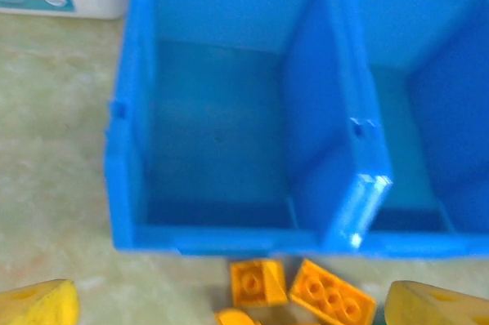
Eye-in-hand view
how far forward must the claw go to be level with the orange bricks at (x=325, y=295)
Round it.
The orange bricks at (x=325, y=295) lies ahead of the gripper tips, along the gripper axis, by 11 centimetres.

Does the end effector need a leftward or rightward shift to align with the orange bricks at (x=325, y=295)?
The lateral correction needed for the orange bricks at (x=325, y=295) is to the right.

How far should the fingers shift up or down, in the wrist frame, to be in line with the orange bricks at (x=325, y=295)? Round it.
According to the wrist camera, the orange bricks at (x=325, y=295) sits relative to the claw's center line at 13 centimetres down.

